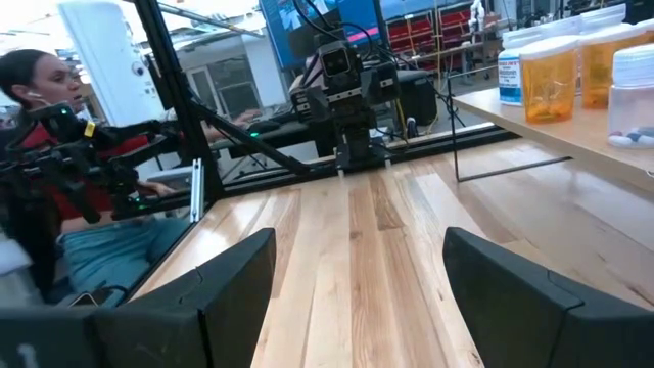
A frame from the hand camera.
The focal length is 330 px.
<question>Say how far point (585,214) is from point (366,81). [centimetres]</question>
<answer>36 centimeters</answer>
<question>How far into the scene is point (237,79), counting from the camera? [centimetres]</question>
<answer>386 centimeters</answer>
<question>i need the depth for point (585,106)
[centimetres]</question>
<answer>33 centimeters</answer>
<question>Of point (182,232) and point (366,81), is the latter farther from the camera?</question>
<answer>nope</answer>
<question>how far is it point (108,34) to point (585,106)
[centimetres]</question>
<answer>459 centimeters</answer>
<question>What's the distance to point (585,214) from the camera position? [centimetres]</question>
<answer>41 centimeters</answer>
<question>Judge whether point (108,34) lies more than 200 centimeters away from the camera.</question>
<answer>yep</answer>
<question>How much distance separates the camera from point (315,349)? [centimetres]</question>
<answer>31 centimeters</answer>
